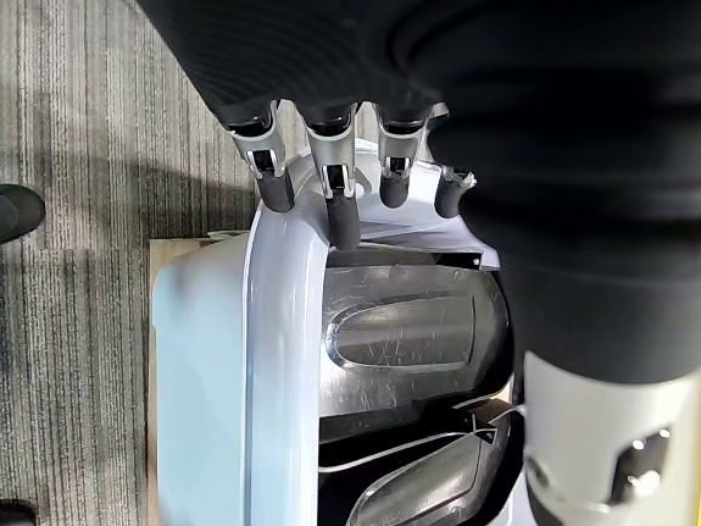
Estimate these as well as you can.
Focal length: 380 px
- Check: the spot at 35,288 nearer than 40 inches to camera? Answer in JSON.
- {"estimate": true}
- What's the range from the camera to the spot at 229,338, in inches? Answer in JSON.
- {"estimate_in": 7.5}
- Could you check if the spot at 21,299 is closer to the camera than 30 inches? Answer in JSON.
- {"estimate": true}
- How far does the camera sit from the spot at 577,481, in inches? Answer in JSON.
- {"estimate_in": 2.6}
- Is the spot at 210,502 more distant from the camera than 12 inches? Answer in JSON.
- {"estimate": false}
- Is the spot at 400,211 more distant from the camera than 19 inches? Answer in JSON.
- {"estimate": false}
